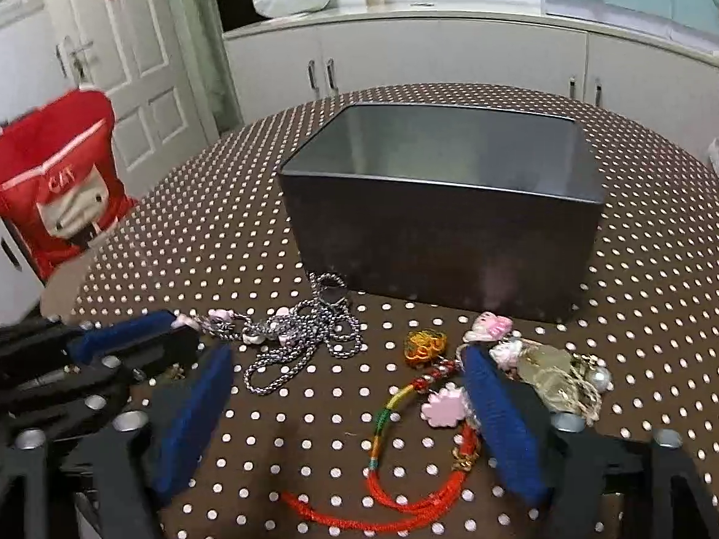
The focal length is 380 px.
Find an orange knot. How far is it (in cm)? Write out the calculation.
Location: (426, 345)
Edges: (404, 351), (447, 345)
Apparent size = sqrt((447 - 404)^2 + (351 - 345)^2) = 43 px
Real size ≈ 1.9 cm
Depth = focal length * real size / apparent size = 380 * 1.9 / 43 = 16.8 cm
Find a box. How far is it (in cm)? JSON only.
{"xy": [441, 228], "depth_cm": 14.9}
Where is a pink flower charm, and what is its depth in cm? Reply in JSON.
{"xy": [443, 407], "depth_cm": 12.9}
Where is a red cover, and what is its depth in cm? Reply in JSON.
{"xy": [48, 192], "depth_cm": 70.3}
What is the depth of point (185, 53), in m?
1.90
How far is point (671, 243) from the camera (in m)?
0.18
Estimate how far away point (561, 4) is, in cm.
70.6
